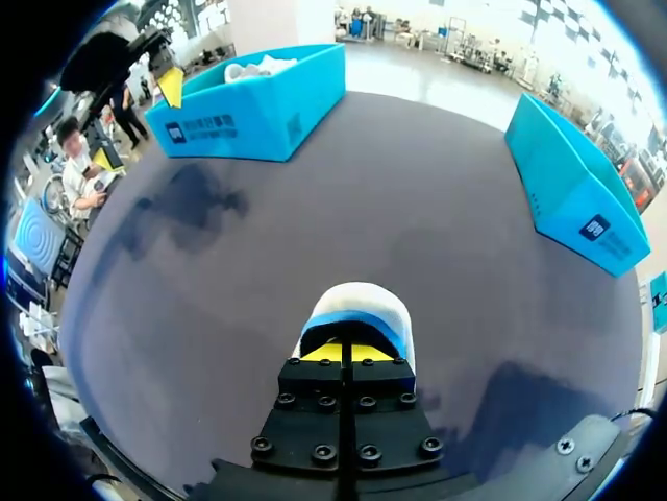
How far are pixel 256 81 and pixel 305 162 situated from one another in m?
0.146

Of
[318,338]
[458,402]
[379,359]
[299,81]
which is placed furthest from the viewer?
[299,81]

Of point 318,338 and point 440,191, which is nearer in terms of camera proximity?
point 318,338

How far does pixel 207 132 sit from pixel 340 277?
32.9cm

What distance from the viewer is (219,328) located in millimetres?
195

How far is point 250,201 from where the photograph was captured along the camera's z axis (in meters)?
0.271

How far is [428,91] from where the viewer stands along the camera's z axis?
0.497 m

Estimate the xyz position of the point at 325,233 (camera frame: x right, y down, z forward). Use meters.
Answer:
(-0.025, -0.027, 0.246)

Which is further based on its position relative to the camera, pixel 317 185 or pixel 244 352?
pixel 317 185

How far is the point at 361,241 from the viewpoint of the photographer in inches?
9.50

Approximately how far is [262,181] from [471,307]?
1.040 feet

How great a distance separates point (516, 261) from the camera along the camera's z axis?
22.8cm

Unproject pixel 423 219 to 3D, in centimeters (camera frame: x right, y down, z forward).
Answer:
(9.2, -4.5, 25.5)

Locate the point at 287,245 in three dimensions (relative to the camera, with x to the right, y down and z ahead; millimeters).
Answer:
(-69, -12, 240)

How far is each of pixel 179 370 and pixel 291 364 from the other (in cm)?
21.0

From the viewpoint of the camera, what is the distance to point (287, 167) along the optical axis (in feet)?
0.986

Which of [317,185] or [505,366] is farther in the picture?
[317,185]

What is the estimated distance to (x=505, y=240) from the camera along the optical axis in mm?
242

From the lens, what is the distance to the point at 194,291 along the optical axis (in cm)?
21.3

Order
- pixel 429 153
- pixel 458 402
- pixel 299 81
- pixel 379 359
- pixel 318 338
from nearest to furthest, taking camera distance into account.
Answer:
pixel 379 359 → pixel 318 338 → pixel 458 402 → pixel 299 81 → pixel 429 153

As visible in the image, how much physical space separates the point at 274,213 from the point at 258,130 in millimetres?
132

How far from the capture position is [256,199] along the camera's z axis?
27.2cm

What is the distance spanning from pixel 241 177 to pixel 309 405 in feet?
1.071
